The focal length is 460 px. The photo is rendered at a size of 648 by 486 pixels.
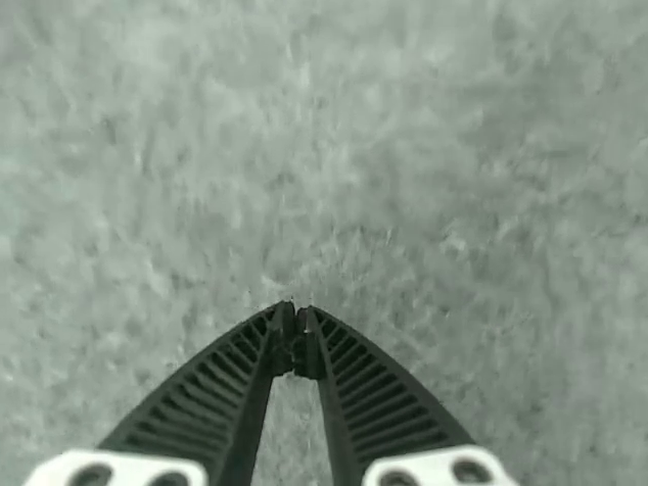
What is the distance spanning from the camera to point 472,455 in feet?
0.238

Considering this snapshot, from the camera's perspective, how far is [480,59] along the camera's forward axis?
16.7 cm

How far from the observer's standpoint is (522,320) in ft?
0.492

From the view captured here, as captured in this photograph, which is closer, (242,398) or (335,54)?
(242,398)

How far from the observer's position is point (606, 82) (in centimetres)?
16.5

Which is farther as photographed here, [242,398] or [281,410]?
[281,410]

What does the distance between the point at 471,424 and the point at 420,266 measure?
5.2 cm

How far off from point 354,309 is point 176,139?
8.5 centimetres

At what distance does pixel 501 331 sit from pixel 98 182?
0.144 m

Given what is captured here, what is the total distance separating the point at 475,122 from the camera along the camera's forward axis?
0.533ft

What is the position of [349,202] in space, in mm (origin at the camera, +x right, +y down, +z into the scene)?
(9, -14, 157)

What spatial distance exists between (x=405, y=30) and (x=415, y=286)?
0.094 meters

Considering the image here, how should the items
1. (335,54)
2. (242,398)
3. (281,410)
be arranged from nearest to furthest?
(242,398) < (281,410) < (335,54)

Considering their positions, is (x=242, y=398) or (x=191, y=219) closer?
(x=242, y=398)

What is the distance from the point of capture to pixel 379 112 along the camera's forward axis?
0.163 m

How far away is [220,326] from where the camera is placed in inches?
5.92

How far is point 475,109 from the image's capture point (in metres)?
0.163

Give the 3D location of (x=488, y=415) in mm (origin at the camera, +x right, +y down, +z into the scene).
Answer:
(52, 54, 145)

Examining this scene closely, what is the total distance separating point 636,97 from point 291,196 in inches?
5.08

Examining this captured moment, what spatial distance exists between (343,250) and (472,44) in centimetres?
9.0

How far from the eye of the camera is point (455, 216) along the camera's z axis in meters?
0.156

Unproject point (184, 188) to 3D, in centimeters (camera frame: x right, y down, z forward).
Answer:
(-4.8, -1.9, 15.9)

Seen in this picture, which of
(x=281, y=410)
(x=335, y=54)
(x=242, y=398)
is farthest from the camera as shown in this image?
(x=335, y=54)
